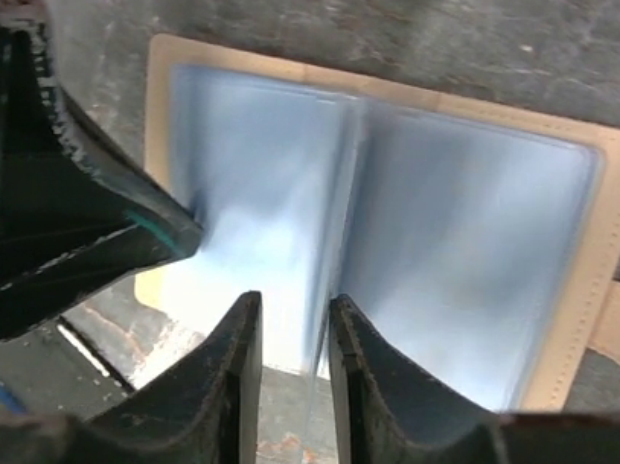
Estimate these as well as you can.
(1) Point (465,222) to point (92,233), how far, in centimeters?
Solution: distance from point (465,222) to point (92,233) is roughly 10.8 cm
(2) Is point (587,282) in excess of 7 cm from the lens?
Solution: Yes
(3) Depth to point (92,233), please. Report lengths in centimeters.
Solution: Looking through the camera, point (92,233) is about 16.9 cm away.
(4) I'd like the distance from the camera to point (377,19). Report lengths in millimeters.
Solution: Point (377,19) sits 178 mm from the camera.
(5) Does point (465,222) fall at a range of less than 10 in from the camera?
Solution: Yes
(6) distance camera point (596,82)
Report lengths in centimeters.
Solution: The distance between the lens and point (596,82) is 16.0 cm.
